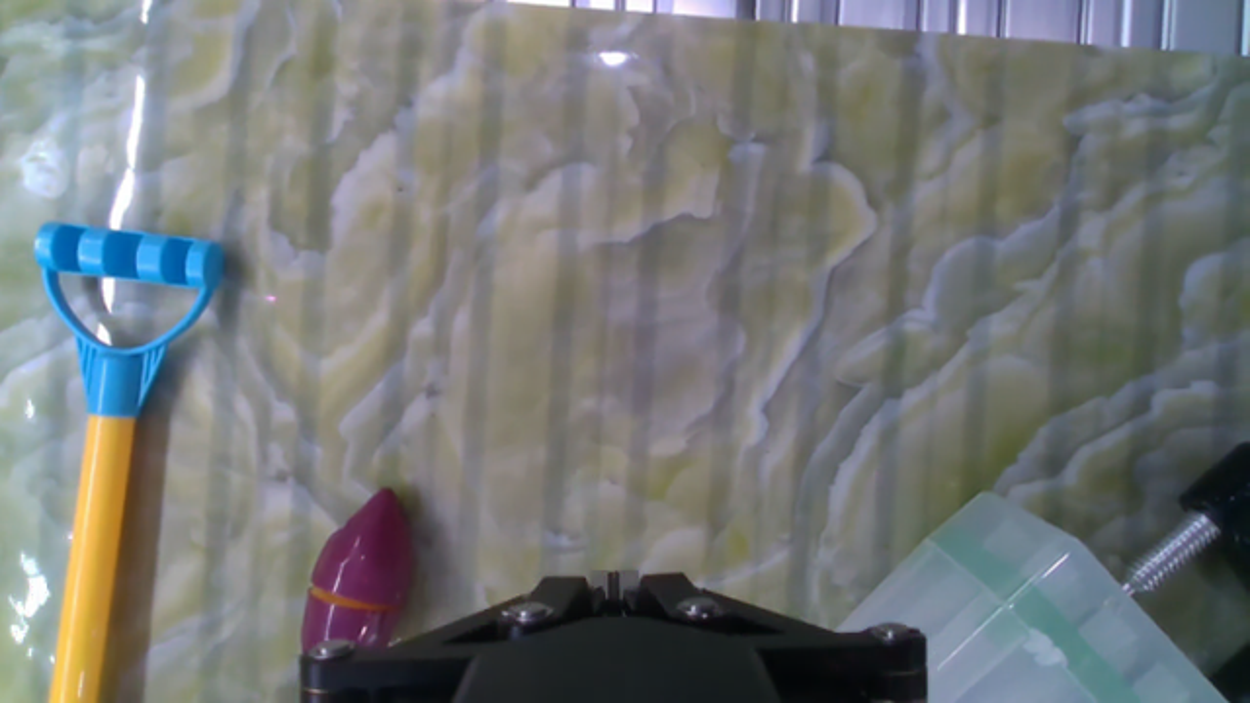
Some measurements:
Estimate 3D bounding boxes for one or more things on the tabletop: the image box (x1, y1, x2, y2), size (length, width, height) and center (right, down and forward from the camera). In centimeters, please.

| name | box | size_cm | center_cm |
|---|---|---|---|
| purple toy eggplant | [301, 488, 414, 652] | [6.8, 4.1, 3.9] | [-11.6, 9.8, 40.5] |

